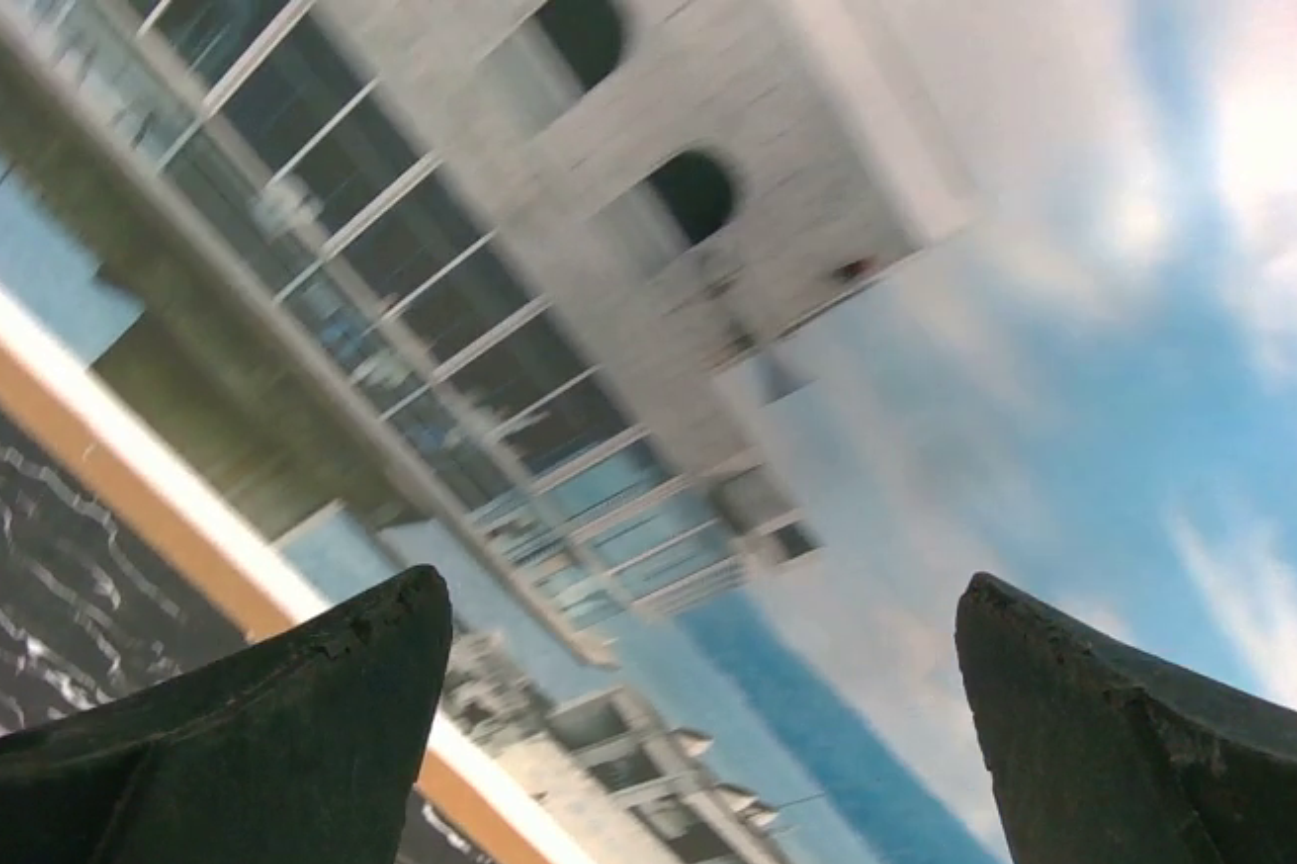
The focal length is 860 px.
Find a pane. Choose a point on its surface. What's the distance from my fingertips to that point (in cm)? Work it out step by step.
Where the fingertips would meet: at (700, 584), depth ~ 14.9 cm
Pane: at (475, 295), depth ~ 19.3 cm
Ahead = object depth - fingertip depth = 19.3 - 14.9 = 4.4 cm
Right of the fingertips ~ -5.1 cm
Down from the fingertips ~ -6.0 cm
Distance = sqrt(ahead**2 + right**2 + down**2) = sqrt(4.4**2 + (-5.1)**2 + (-6.0)**2) = 9.0 cm
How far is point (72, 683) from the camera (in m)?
0.320
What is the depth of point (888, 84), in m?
0.152
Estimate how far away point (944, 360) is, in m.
0.177
